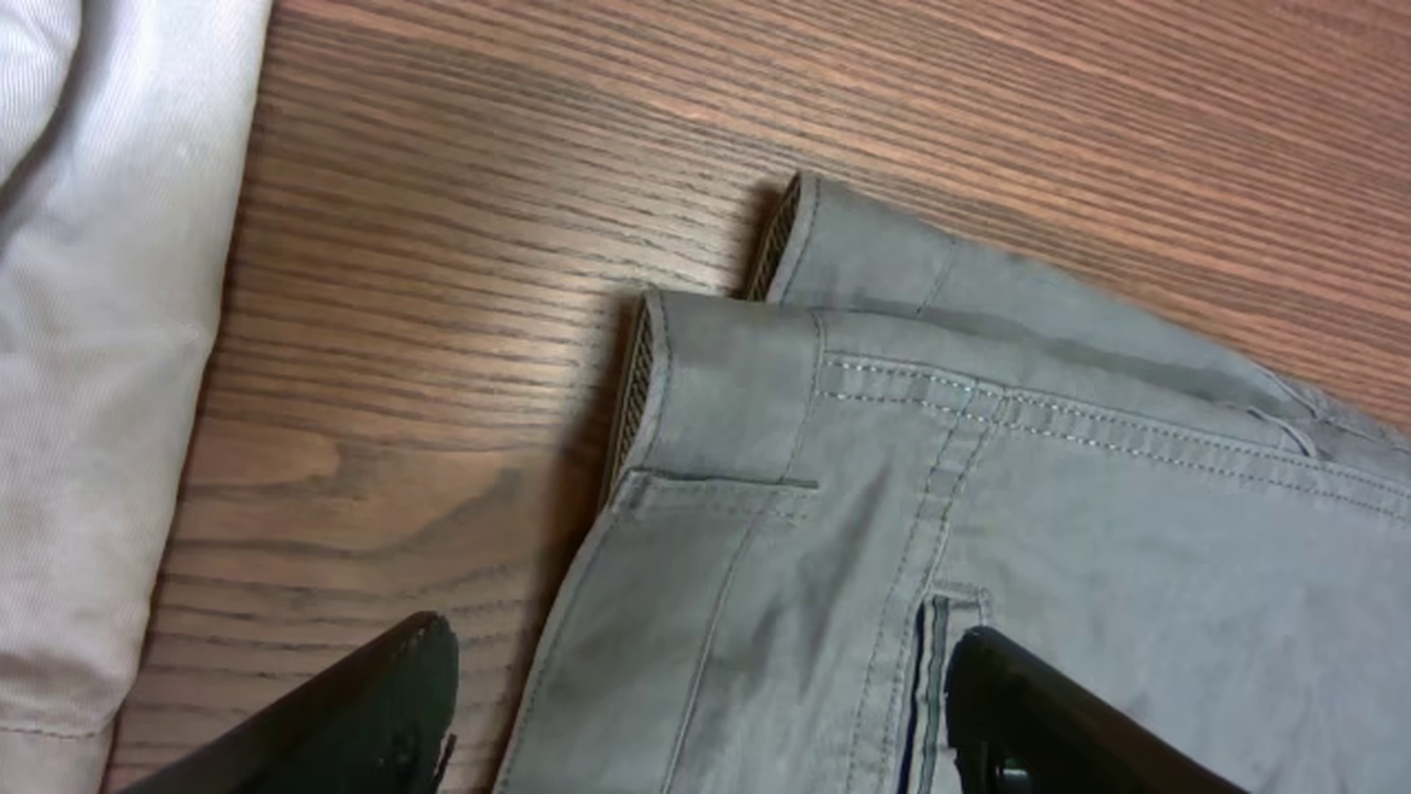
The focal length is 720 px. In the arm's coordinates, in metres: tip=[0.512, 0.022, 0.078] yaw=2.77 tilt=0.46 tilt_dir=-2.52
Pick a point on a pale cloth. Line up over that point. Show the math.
Pale cloth: pixel (128, 73)
Going straight down, the gripper lands at: (621, 523)
Offset right in the picture ≈ -0.092 m
Offset up in the picture ≈ 0.089 m
Picture right, in the arm's axes = (cos(yaw), sin(yaw)) = (cos(2.77), sin(2.77)) = (-0.932, 0.363)
Picture up, in the arm's axes = (-sin(yaw), cos(yaw)) = (-0.363, -0.932)
Move = offset right × picture right + offset up × picture up = -0.092 × (-0.932, 0.363) + 0.089 × (-0.363, -0.932) = (0.053, -0.116) m
New position = tip + move = (0.512, 0.022) + (0.053, -0.116) = (0.565, -0.094) m
Distance to move = √(0.053² + (-0.116)²) = 0.128 m
Lined up before moving (within 0.02 m)? 0.128 ≥ 0.02, so no
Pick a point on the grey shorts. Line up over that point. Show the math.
Grey shorts: pixel (942, 451)
Going straight down, the gripper lands at: (621, 523)
Offset right in the picture ≈ 0.083 m
Offset up in the picture ≈ 0.014 m
Picture right, in the arm's axes = (cos(yaw), sin(yaw)) = (cos(2.77), sin(2.77)) = (-0.932, 0.363)
Picture up, in the arm's axes = (-sin(yaw), cos(yaw)) = (-0.363, -0.932)
Move = offset right × picture right + offset up × picture up = 0.083 × (-0.932, 0.363) + 0.014 × (-0.363, -0.932) = (-0.082, 0.017) m
New position = tip + move = (0.512, 0.022) + (-0.082, 0.017) = (0.430, 0.039) m
Distance to move = √((-0.082)² + 0.017²) = 0.084 m
Lined up before moving (within 0.02 m)? 0.084 ≥ 0.02, so no
